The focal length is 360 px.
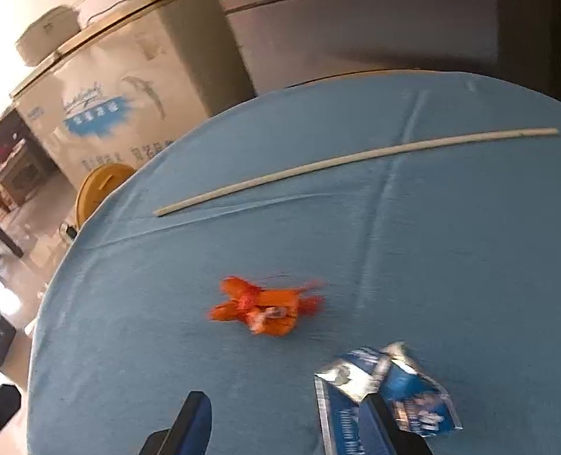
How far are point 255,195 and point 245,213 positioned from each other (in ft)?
0.105

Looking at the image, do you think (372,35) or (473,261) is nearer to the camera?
(473,261)

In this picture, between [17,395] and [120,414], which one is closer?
[17,395]

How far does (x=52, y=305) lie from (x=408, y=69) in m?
0.768

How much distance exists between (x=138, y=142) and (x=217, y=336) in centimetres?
116.0

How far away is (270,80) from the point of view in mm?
841

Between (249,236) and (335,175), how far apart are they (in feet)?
0.410

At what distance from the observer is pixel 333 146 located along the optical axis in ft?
1.530

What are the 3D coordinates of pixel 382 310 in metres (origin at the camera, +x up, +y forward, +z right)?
(-0.065, 0.275, 0.082)

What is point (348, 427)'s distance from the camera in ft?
0.697

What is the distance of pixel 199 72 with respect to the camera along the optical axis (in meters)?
0.996

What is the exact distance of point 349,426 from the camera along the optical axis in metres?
0.212

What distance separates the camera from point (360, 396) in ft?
0.690

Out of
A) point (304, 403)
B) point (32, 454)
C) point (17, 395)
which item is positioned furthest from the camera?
point (32, 454)

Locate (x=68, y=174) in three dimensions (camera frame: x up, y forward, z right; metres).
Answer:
(0.322, 1.613, -1.072)

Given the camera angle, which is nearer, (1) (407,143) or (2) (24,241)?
(1) (407,143)

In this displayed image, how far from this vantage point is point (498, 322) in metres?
0.235

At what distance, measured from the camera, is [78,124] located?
1.304m

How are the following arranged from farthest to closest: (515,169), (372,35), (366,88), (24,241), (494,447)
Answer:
(24,241), (372,35), (366,88), (515,169), (494,447)

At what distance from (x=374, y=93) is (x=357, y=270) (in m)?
0.374

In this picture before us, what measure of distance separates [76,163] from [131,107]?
59.9 cm

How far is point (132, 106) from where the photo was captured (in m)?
1.145

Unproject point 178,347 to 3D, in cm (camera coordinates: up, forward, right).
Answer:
(-10.7, 30.6, -9.4)
